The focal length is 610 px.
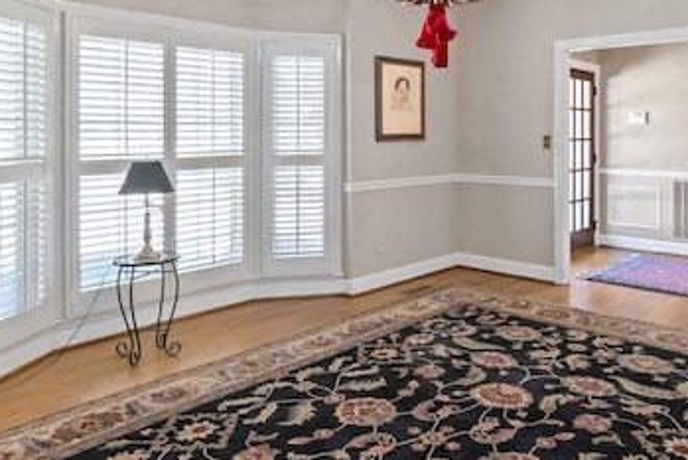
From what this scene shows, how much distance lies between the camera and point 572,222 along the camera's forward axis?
683 cm

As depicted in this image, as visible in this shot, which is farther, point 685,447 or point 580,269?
point 580,269

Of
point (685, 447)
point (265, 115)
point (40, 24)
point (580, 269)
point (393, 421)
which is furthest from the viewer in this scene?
point (580, 269)

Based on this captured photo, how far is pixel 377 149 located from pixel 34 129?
2589 millimetres

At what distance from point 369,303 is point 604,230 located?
372 centimetres

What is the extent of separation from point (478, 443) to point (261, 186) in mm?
3048

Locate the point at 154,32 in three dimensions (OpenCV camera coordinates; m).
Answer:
(-1.32, -1.42, 4.52)

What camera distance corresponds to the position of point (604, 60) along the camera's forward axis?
6.92 m

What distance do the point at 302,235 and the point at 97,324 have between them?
161 cm

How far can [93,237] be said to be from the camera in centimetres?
444

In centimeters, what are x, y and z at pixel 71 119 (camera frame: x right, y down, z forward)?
(-171, -74, 424)

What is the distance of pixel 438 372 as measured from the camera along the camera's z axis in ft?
11.8

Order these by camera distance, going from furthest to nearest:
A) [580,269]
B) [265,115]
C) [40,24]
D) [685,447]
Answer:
[580,269] > [265,115] > [40,24] > [685,447]

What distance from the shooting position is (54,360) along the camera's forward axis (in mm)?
4230

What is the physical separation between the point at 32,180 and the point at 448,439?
2.89m

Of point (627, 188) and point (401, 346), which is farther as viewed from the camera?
point (627, 188)

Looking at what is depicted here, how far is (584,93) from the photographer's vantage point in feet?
22.4

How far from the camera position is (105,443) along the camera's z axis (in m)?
3.08

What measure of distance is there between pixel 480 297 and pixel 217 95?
267cm

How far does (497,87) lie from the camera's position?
5.72 meters

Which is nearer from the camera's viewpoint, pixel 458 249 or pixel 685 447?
pixel 685 447

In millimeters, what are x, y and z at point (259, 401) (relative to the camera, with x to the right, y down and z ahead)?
(-402, 859, 3380)

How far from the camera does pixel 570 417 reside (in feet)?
9.62
